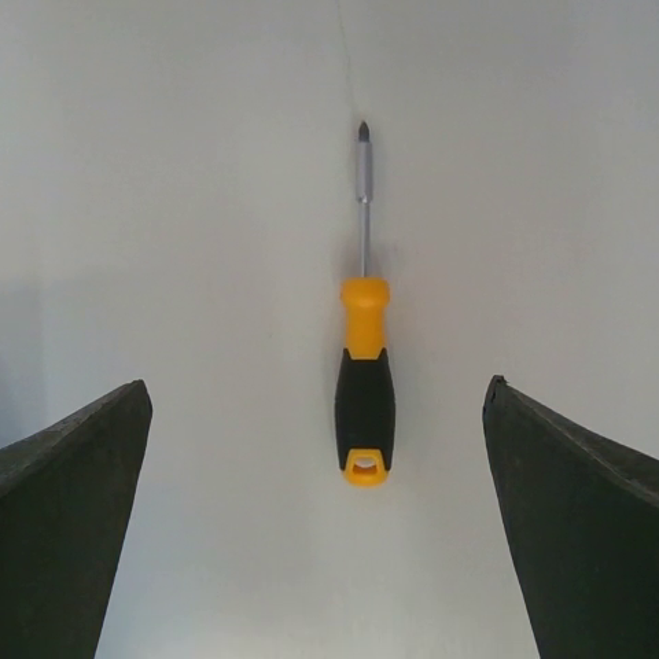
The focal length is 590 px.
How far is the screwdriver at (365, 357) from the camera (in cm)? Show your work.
True span ≈ 19.5 cm
Endpoints: (365, 122), (365, 486)
Span in pixels = 486 - 122 = 364 px
Depth = focal length × true span / span in pixels = 590 × 19.5 / 364 = 31.6 cm
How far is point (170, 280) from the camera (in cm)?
33.4
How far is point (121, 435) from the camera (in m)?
0.127
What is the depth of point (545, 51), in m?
0.333
